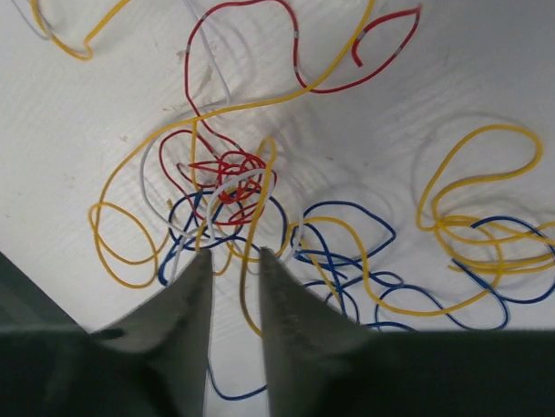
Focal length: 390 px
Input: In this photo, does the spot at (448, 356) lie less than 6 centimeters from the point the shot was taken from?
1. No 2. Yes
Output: 2
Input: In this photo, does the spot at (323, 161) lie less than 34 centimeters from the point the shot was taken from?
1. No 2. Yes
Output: 2
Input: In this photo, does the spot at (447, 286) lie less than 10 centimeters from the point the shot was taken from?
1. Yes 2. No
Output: 2
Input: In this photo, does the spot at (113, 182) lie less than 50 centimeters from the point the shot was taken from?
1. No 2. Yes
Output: 2
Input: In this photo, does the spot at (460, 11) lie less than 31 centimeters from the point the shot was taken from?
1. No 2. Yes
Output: 2
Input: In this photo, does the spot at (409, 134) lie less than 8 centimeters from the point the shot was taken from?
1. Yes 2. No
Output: 2
